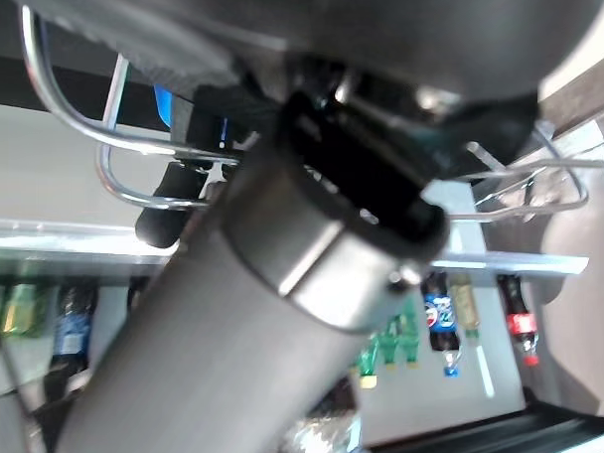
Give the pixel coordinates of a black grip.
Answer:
(173, 182)

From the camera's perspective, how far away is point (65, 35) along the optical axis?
1.663ft

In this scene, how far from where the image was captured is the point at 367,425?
67.9 centimetres

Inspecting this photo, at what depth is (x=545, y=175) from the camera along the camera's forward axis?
1010mm

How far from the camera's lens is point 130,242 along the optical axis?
0.42 metres

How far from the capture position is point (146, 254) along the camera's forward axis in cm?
42.5

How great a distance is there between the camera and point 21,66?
550 mm
